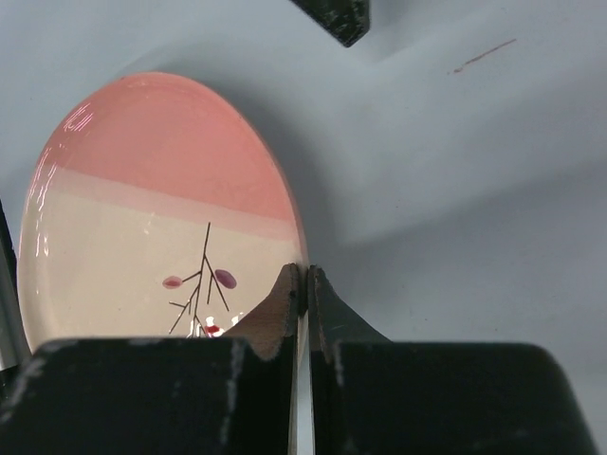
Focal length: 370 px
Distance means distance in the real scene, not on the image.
Measure the spot at <316, 57> to the spot at <266, 341>, straight line. Answer in a sentence.
Answer: The distance from the spot at <316, 57> to the spot at <266, 341> is 15 cm.
depth of the spot at <483, 350>
Answer in a sentence.
Answer: The spot at <483, 350> is at a depth of 3 cm.
I'd like the distance from the camera to the spot at <182, 317>. Answer in a sentence.
Answer: From the viewpoint of this photo, the spot at <182, 317> is 19 cm away.
how far away is the spot at <483, 350> from the spot at <488, 299>
Answer in a sentence.
Answer: distance from the spot at <488, 299> to the spot at <483, 350> is roughly 14 cm
Need depth of the spot at <266, 341> from the camera. Answer in a sentence.
Answer: Seen from the camera, the spot at <266, 341> lies at a depth of 8 cm.
Work out how far the spot at <112, 331> is from the spot at <182, 317>. Answer in a sentence.
Answer: The spot at <182, 317> lies at a distance from the spot at <112, 331> of about 5 cm.
Work out how far the spot at <488, 299> is from the camera's viewpoint. Answer in a sentence.
Answer: Seen from the camera, the spot at <488, 299> lies at a depth of 15 cm.
In this picture, how far from the camera is the spot at <316, 57>? Answer in a sentence.
Answer: The scene depth at the spot at <316, 57> is 18 cm.
